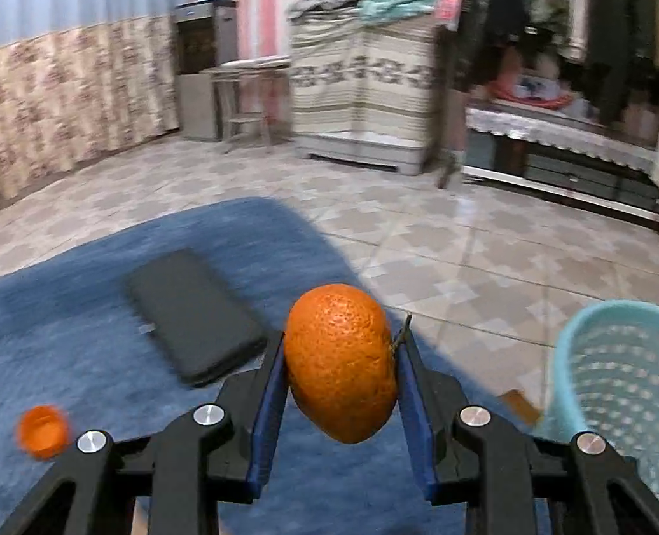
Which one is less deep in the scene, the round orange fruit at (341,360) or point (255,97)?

The round orange fruit at (341,360).

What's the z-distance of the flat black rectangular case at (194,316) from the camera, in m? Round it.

0.3 metres.

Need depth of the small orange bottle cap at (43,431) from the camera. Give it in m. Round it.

0.2 metres.

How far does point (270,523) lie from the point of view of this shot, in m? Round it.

0.2 metres.

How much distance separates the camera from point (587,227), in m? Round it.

1.5 metres.

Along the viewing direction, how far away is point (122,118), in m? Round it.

2.3 metres.

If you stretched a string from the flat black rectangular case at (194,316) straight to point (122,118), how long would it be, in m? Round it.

2.7 metres.

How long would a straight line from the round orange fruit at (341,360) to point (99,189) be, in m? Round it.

2.3 metres.

